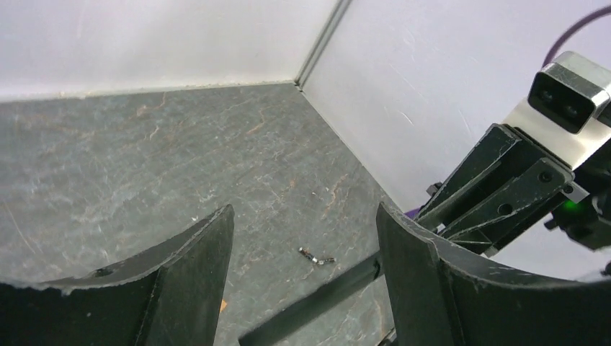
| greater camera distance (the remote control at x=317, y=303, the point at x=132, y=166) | the point at x=132, y=166 |
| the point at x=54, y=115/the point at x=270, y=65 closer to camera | the point at x=54, y=115 |
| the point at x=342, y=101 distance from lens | 98.7 cm |
